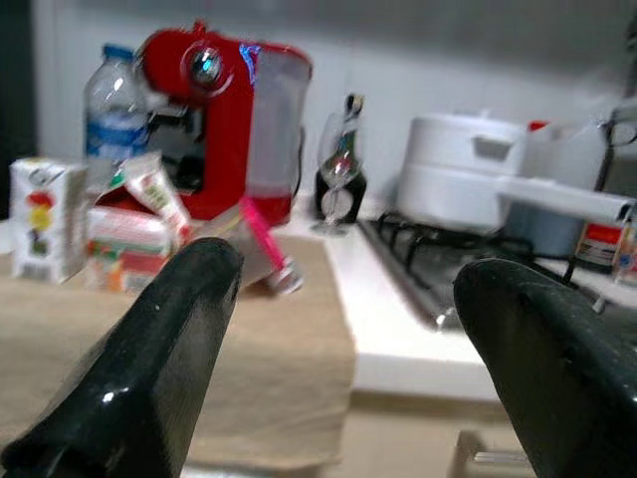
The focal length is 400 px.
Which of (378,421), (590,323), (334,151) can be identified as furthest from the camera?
(334,151)

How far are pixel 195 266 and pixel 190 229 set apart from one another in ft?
1.02

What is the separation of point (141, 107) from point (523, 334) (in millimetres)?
433

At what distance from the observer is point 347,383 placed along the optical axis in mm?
298

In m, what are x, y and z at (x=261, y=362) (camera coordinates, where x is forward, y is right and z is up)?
(0.291, -0.040, -0.093)

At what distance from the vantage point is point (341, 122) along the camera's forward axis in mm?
715

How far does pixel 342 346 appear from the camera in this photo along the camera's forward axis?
0.998 feet

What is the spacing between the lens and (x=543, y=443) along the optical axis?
0.07 m

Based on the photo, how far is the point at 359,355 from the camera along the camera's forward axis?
0.31m

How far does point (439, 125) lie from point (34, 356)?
0.56 meters

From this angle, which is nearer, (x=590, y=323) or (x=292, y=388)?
(x=590, y=323)

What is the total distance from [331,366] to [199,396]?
0.23 metres

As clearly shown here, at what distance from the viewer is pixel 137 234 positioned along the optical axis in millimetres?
314

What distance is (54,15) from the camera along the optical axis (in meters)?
0.73

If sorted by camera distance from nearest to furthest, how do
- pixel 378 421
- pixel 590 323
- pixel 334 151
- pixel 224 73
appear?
pixel 590 323 → pixel 378 421 → pixel 224 73 → pixel 334 151

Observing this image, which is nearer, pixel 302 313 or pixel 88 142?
pixel 302 313

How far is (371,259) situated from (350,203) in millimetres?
178

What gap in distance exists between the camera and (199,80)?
0.56 meters

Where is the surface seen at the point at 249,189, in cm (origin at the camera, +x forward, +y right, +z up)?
(60.4, -10.0, 6.7)

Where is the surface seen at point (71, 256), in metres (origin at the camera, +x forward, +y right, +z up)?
(0.337, -0.205, -0.019)

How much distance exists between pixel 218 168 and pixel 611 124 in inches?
30.86

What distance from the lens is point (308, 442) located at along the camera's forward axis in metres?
0.30

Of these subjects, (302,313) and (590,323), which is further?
(302,313)
